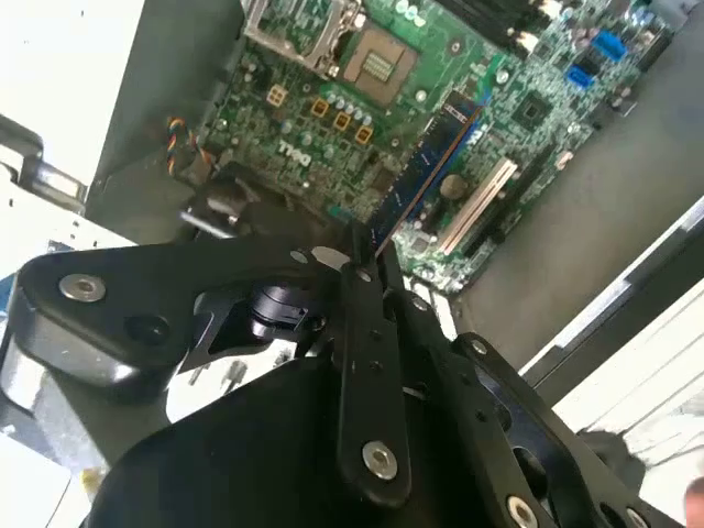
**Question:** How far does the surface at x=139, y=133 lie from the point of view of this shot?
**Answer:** About 8.8 in from the camera.

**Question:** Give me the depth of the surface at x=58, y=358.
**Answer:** Roughly 2.6 in from the viewpoint.

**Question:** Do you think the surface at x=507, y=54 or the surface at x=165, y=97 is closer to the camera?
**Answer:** The surface at x=165, y=97 is closest.

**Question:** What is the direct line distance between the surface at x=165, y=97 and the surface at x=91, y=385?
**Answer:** ~8.2 in

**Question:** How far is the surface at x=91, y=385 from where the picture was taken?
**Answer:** Roughly 2.6 in from the viewpoint.

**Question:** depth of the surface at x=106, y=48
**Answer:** Close to 6.8 in.

